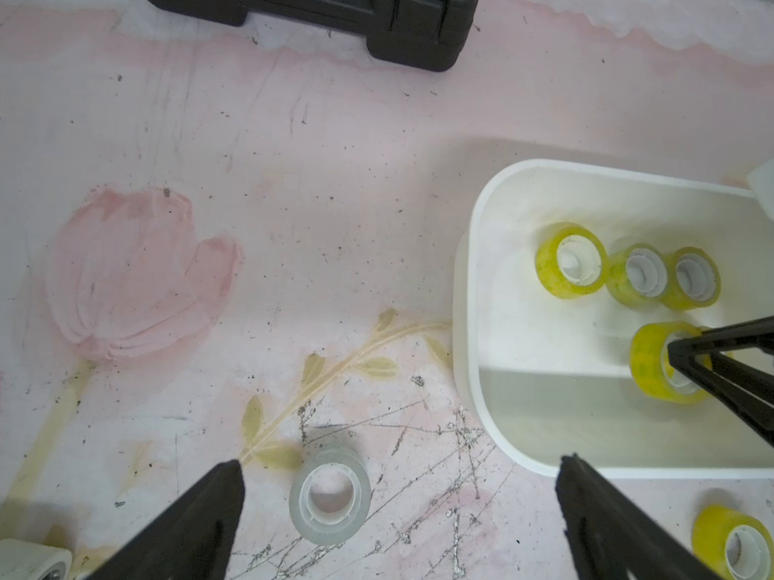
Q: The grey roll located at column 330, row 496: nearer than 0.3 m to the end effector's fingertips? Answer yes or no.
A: yes
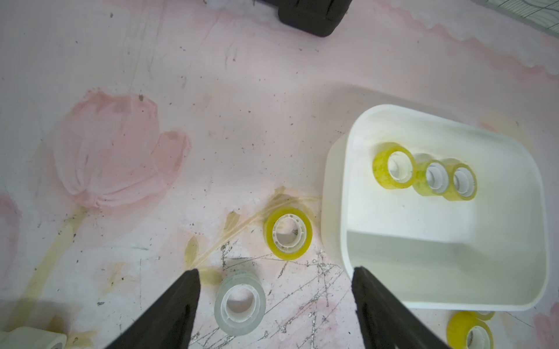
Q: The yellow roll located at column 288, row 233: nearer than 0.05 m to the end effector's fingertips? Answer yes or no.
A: no
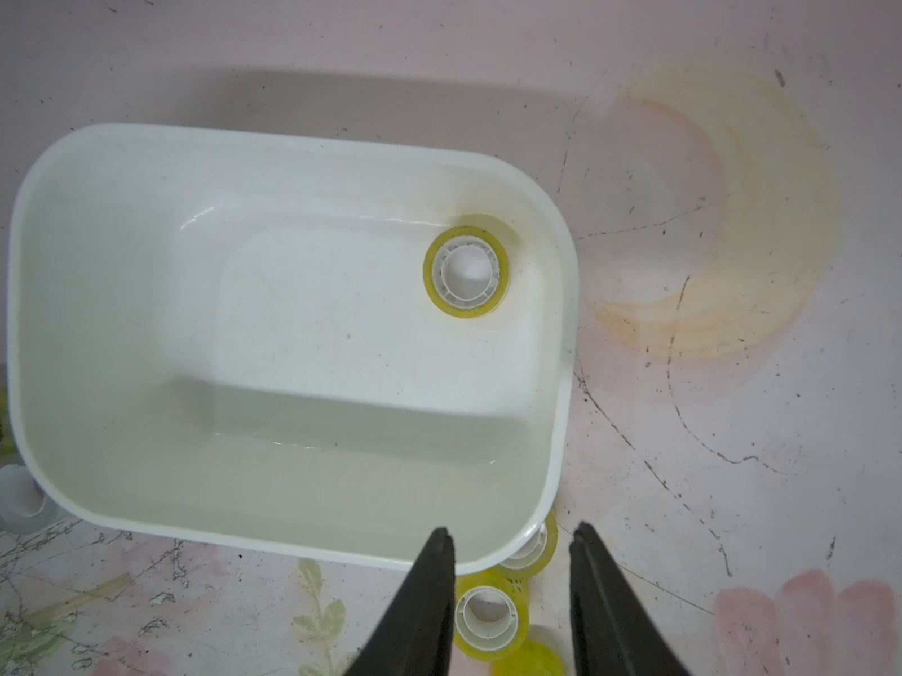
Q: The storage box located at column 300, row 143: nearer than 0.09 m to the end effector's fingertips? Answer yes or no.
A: no
